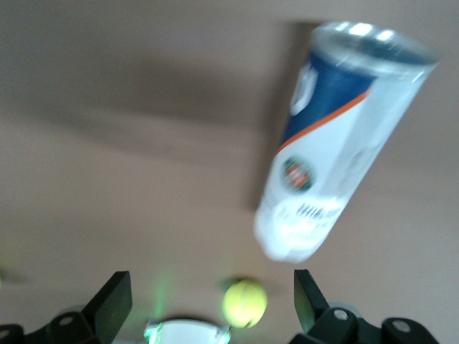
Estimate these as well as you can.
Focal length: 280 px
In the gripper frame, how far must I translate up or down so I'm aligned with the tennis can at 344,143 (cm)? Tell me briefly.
It's 7.7 cm up.
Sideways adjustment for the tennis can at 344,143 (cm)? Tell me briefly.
8.5 cm to the right, roughly.
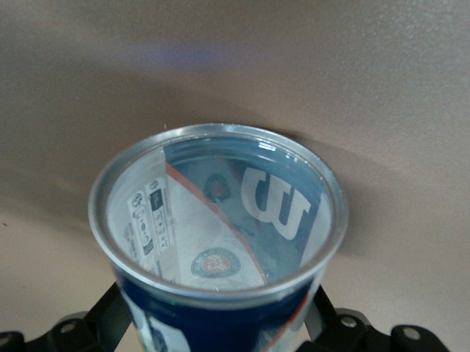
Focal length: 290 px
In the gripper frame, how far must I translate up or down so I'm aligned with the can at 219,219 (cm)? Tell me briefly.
It's 4.0 cm up.
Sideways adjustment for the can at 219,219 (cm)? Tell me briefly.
0.2 cm to the right, roughly.
